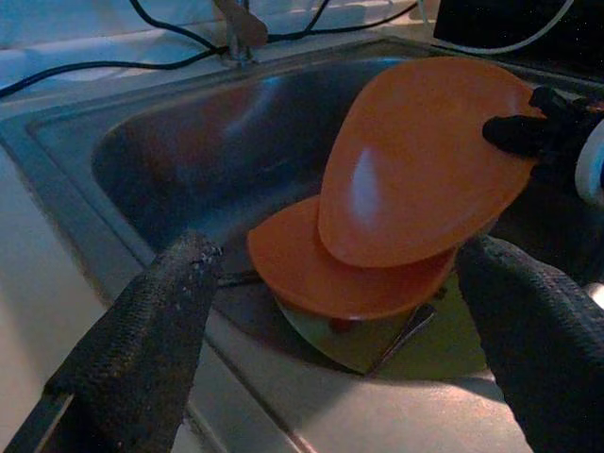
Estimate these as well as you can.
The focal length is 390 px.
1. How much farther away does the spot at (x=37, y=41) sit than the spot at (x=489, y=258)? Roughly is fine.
26 cm.
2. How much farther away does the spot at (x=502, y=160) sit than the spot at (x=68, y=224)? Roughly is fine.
9 cm.
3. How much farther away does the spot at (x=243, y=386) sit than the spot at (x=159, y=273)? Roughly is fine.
7 cm.
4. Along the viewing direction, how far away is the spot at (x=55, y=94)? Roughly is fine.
34 cm.
